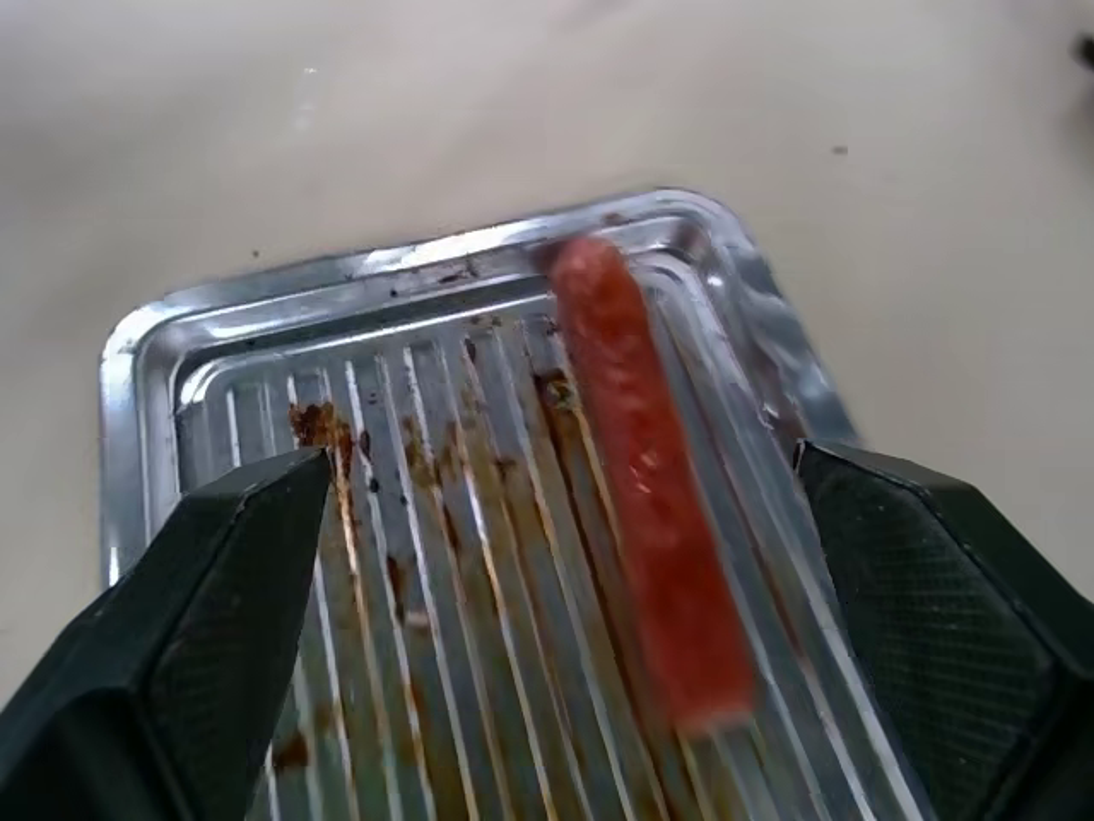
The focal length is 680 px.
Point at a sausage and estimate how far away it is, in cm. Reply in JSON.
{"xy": [693, 642], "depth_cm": 12.7}
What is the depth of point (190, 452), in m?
0.146
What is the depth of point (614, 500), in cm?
14.2
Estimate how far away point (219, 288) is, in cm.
15.6
